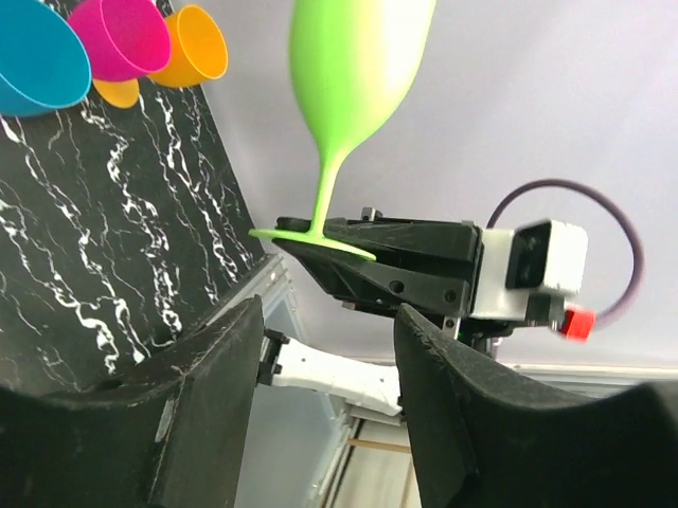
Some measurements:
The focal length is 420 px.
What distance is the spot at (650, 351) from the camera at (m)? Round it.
0.70 meters
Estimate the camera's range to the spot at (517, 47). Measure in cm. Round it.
56 centimeters
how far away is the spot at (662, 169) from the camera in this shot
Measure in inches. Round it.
22 inches
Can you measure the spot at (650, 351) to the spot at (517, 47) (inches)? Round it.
22 inches
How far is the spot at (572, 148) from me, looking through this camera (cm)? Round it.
59 centimeters
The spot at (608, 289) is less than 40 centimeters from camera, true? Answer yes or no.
no
